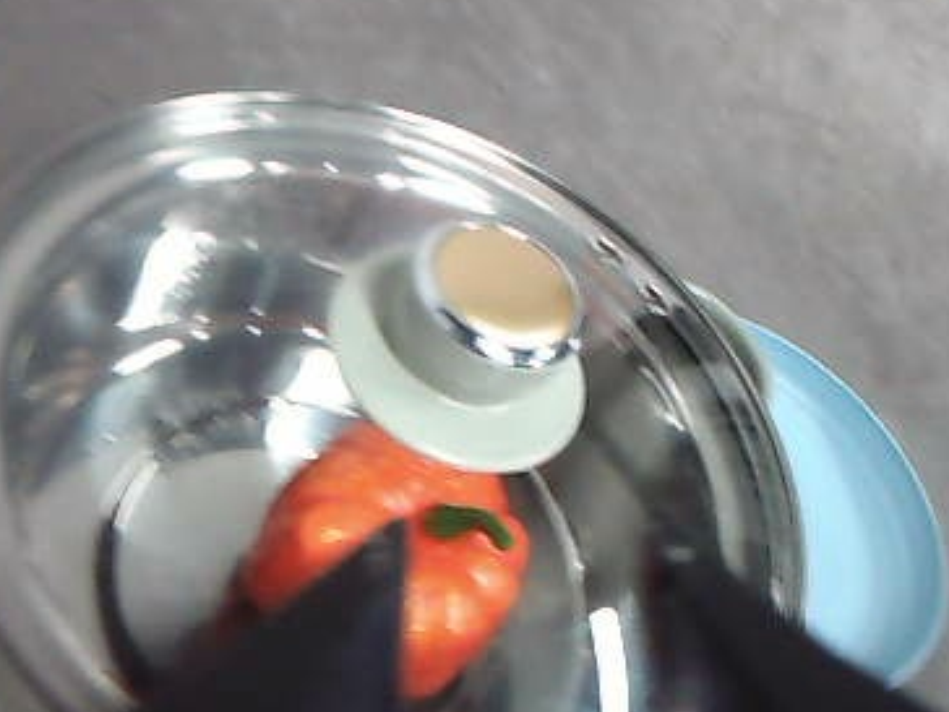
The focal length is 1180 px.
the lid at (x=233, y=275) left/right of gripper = left
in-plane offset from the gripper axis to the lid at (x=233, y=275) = left by 9.5 cm; down by 4.9 cm
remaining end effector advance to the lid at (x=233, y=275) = 24.7 cm
